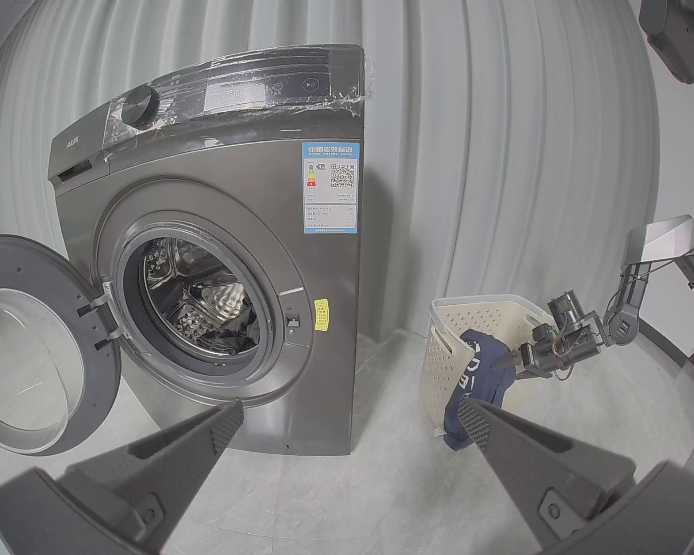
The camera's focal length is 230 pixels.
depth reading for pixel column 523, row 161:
0.74 m
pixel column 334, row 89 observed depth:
0.21 m
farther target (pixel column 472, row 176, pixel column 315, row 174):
Pixel column 472, row 176
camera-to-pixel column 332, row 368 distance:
0.38 m
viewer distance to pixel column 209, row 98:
0.21 m
